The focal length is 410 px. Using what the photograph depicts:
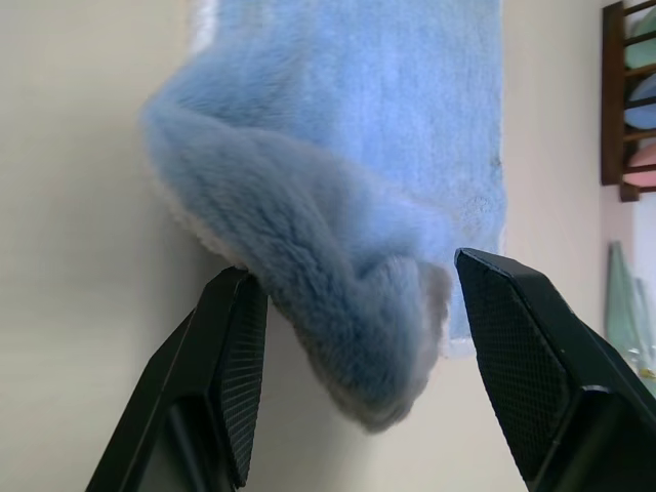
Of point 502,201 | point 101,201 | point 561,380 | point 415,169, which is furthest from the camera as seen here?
point 502,201

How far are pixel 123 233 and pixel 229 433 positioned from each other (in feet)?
0.157

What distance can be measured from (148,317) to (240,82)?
56 mm

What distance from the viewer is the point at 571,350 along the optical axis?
0.204ft

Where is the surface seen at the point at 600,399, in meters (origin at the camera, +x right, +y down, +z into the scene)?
(0.040, 0.022, 0.057)

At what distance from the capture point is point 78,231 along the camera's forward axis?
3.27 inches

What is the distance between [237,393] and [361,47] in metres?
0.104

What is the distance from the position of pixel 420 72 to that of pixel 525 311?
11.0 cm

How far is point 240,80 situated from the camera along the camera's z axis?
0.290 feet

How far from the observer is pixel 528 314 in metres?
0.069

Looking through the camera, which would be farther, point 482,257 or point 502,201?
point 502,201

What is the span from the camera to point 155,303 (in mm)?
89

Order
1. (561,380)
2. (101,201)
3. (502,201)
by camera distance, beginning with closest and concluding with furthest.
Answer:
(561,380) < (101,201) < (502,201)

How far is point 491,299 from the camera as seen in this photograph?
0.084 m

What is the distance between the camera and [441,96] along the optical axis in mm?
161

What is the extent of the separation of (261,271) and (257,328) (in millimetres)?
10

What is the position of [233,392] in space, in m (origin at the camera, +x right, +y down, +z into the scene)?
(-0.015, 0.024, 0.067)

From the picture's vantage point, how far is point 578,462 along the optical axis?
61mm

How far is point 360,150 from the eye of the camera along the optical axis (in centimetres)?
12.3

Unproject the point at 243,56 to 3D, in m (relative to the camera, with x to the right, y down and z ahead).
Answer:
(-0.018, -0.042, 0.090)

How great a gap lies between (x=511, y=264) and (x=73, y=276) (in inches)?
3.60

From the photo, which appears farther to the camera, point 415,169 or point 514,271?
point 415,169
